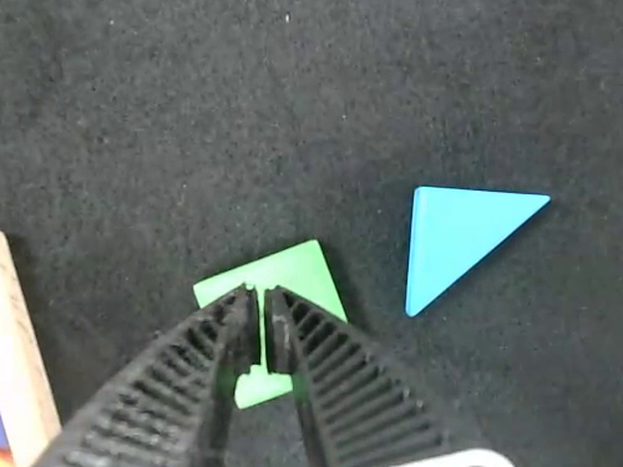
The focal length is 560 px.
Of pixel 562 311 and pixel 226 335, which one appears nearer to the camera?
pixel 226 335

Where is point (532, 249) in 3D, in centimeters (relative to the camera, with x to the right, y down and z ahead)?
(6.1, 0.4, 15.7)

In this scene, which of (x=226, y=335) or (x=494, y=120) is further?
(x=494, y=120)

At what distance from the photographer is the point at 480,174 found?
0.157m

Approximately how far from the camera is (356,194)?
0.158 m

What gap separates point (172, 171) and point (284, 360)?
69mm

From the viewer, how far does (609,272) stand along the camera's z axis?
15.7 cm

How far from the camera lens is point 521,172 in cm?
15.7

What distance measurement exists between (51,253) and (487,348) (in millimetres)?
125

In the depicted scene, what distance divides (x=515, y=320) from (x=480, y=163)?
0.146ft

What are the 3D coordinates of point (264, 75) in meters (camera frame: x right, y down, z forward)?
(-0.013, -0.044, 0.158)

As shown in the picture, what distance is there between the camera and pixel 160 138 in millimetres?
159

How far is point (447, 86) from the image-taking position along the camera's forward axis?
157mm

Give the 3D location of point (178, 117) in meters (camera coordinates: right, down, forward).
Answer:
(-0.037, -0.033, 0.159)

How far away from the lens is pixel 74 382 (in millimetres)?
159

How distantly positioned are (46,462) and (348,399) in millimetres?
45

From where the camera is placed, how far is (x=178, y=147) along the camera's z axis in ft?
0.521

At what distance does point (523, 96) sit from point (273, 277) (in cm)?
8.5

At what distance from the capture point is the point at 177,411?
90 mm

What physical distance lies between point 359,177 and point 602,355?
83 mm

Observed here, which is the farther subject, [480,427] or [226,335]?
[480,427]
